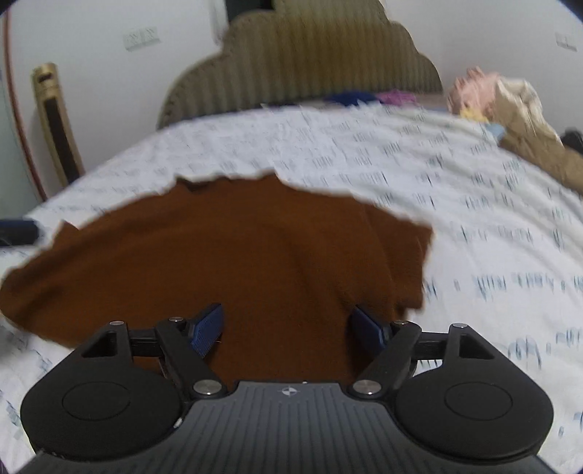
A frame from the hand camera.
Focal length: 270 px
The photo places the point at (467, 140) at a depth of 40.6 centimetres.
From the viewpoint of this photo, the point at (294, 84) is 131.6 centimetres away.
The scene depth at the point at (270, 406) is 5.0 centimetres.
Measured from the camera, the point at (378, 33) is 131.5 centimetres away.
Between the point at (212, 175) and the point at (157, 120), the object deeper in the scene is the point at (157, 120).
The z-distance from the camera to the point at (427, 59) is 157.3 centimetres.
